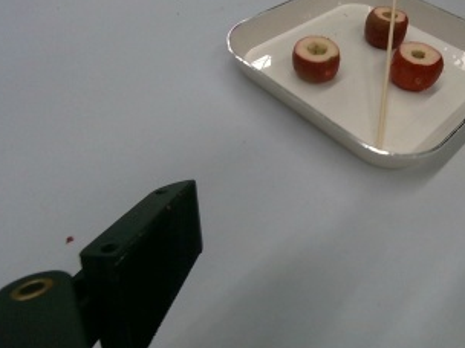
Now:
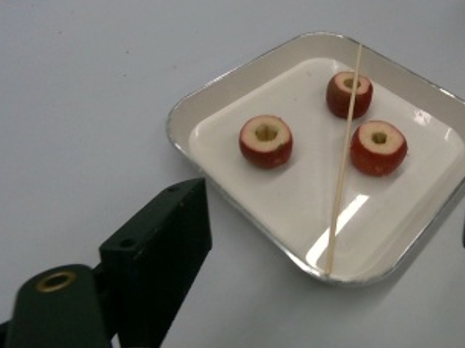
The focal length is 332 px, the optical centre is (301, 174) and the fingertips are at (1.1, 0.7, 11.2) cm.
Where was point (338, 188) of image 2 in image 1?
[381, 99]
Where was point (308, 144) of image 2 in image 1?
[351, 66]
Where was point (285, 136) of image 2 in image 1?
[334, 51]
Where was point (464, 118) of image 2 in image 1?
out of view
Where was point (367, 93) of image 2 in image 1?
[404, 23]
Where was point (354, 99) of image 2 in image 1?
[393, 27]
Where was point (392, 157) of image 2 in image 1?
[431, 69]
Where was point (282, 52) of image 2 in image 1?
out of view
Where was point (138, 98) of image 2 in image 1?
[193, 30]
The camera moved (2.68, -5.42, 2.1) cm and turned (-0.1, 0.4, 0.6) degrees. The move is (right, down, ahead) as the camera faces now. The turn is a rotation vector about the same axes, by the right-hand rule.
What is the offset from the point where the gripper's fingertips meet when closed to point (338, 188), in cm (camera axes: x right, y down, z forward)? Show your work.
Same point in image 1: (381, 99)
Lens distortion: small
Without the rotation = (381, 99) rotated by (0.1, -0.4, -0.6) degrees = (378, 98)
Shift in y = 98 - 188 = -90 px
Pixels from centre = 98 - 174 = -76 px
Depth = (focal length * move down - pixels from centre * move ahead) / shift = (332 * (-5.42) - (-76) * 2.1) / (-90) = (-1799.44 - (-159.6)) / (-90) = -1639.84 / (-90) = 18.2 cm
Right of the camera = (x - centre x) * depth / focal length = (338 - 301) * 18.2 / 332 = 2.0 cm
Down from the camera = (y - centre y) * depth / focal length = (188 - 174) * 18.2 / 332 = 0.8 cm
Offset = (right, down, depth) - fingertips = (2.0, 0.8, 18.2) - (1.1, 0.7, 11.2) = (0.9, 0.1, 7.0) cm
If I closed now, would that point be between the fingertips? no
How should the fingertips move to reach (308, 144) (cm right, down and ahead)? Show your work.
Same point in image 1: (351, 66)
Lens distortion: small
Without the rotation = (351, 66) rotated by (0.1, -0.4, -0.6) degrees = (348, 65)
Shift in y = 65 - 144 = -79 px
Pixels from centre = 65 - 174 = -109 px
Depth = (focal length * move down - pixels from centre * move ahead) / shift = (332 * (-5.42) - (-109) * 2.1) / (-79) = (-1799.44 - (-228.9)) / (-79) = -1570.54 / (-79) = 19.9 cm
Right of the camera = (x - centre x) * depth / focal length = (308 - 301) * 19.9 / 332 = 0.4 cm
Down from the camera = (y - centre y) * depth / focal length = (144 - 174) * 19.9 / 332 = -1.8 cm
Offset = (right, down, depth) - fingertips = (0.4, -1.8, 19.9) - (1.1, 0.7, 11.2) = (-0.7, -2.5, 8.7) cm
If I closed now, would that point be between the fingertips? no
